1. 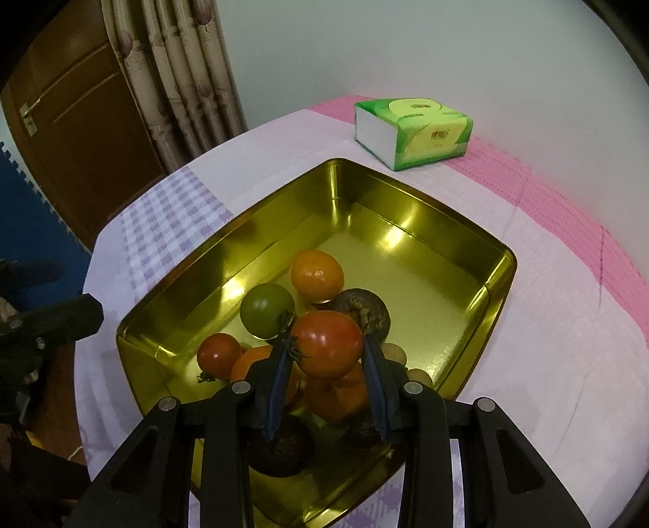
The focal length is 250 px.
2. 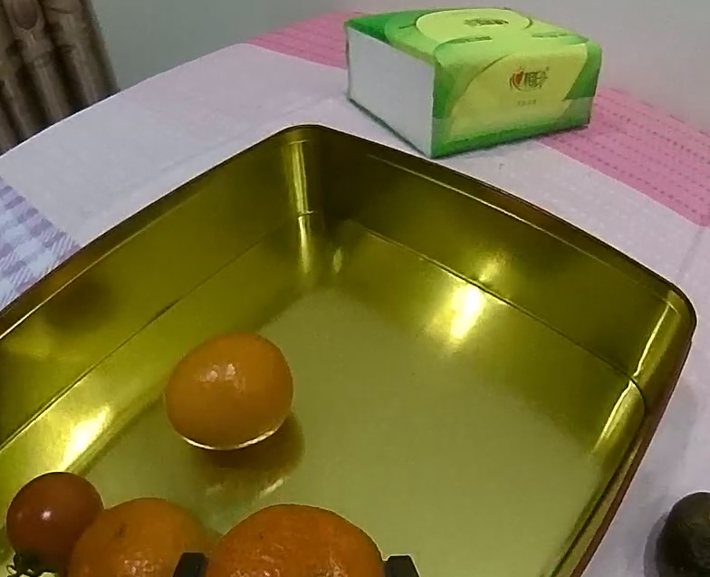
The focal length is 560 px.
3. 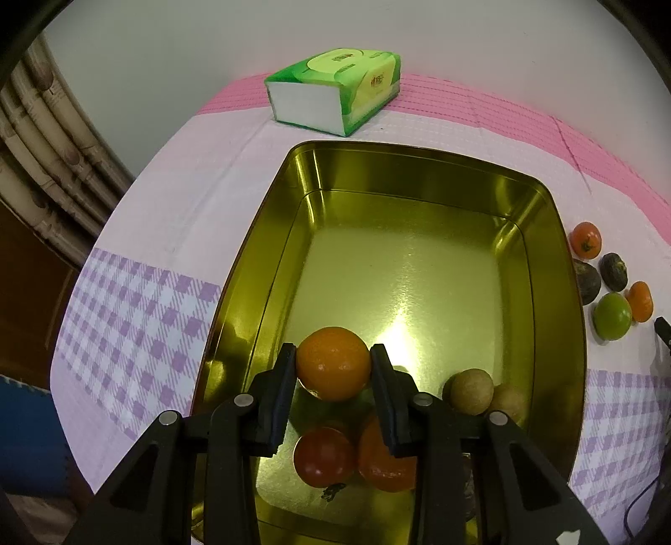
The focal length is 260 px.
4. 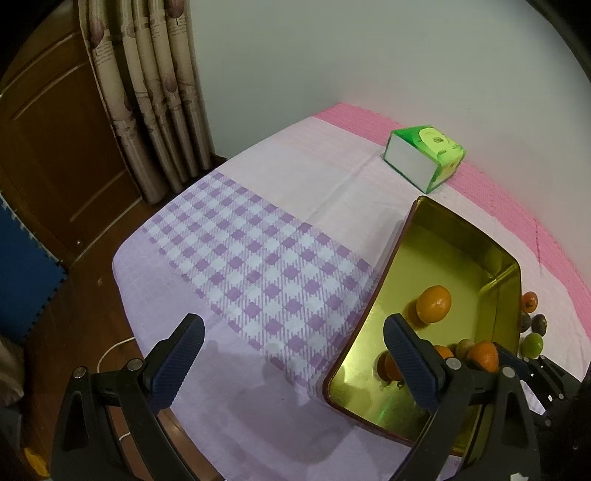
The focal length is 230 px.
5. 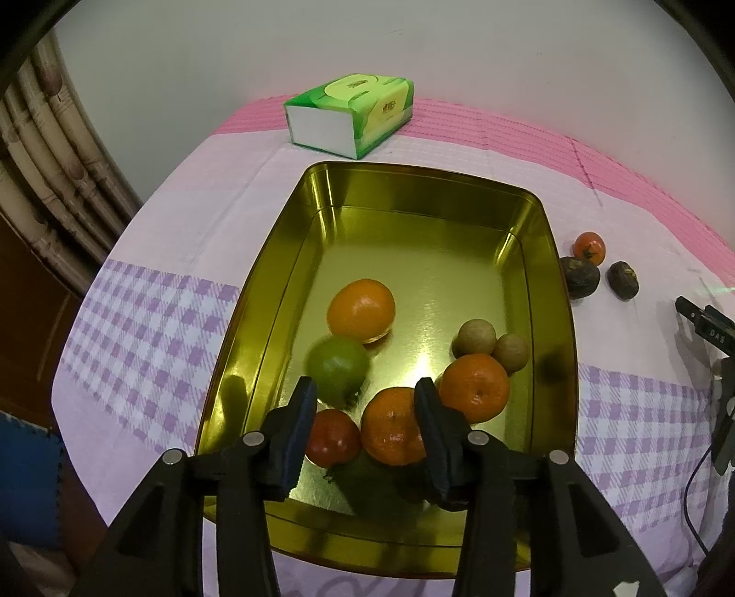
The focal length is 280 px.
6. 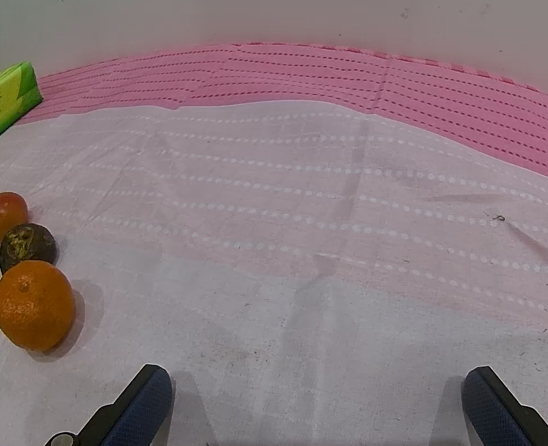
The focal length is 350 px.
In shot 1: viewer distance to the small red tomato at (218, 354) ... 5.5 inches.
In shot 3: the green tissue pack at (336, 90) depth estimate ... 7.0 inches.
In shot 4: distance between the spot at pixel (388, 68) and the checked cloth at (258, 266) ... 19.4 inches.
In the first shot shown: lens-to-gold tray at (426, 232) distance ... 7.5 inches.
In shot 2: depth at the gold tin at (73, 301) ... 7.1 inches.
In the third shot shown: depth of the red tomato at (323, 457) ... 3.7 inches.
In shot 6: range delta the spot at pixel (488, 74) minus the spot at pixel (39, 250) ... 4.9 inches.
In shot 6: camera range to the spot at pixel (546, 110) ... 9.0 inches.
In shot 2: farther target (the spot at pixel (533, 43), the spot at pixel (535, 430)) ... The spot at pixel (533, 43).
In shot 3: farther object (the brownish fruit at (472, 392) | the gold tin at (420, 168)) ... The gold tin.
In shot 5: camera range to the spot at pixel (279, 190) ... 9.7 inches.
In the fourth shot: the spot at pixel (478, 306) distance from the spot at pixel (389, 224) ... 6.2 inches.
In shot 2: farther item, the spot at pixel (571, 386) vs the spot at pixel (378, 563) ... The spot at pixel (571, 386).
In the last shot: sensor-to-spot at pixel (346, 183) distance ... 6.7 inches.
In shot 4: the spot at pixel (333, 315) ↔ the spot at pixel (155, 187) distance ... 39.3 inches.
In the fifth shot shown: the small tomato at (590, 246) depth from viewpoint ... 7.0 inches.
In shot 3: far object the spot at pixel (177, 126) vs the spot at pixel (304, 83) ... The spot at pixel (177, 126).
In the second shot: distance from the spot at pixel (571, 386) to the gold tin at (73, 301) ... 7.1 inches.
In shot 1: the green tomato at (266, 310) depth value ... 5.9 inches.
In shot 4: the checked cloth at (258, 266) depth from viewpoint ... 8.8 inches.
